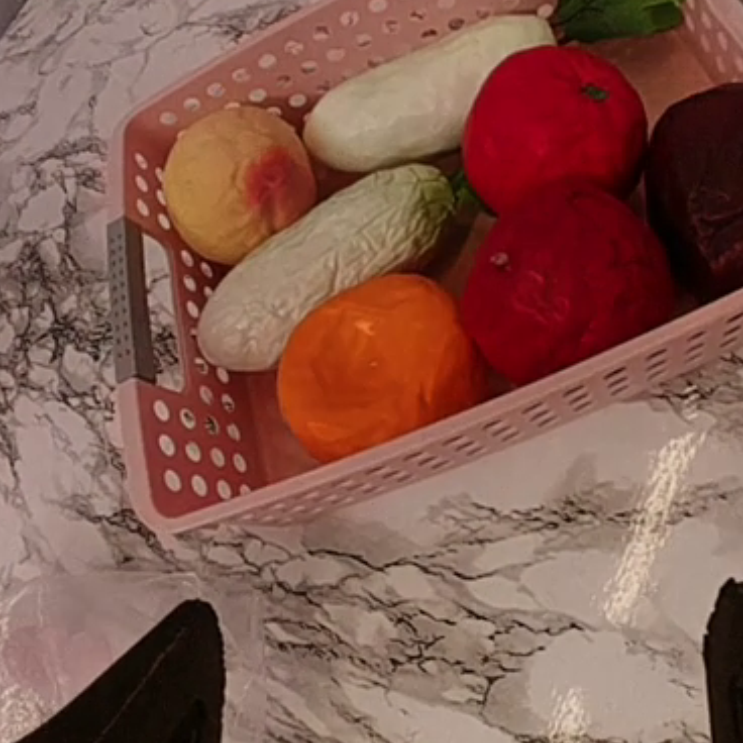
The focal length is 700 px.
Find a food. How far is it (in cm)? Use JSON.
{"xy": [380, 362], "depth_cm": 24.9}
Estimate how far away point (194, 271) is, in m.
0.33
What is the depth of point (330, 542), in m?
0.29
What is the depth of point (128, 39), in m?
0.50
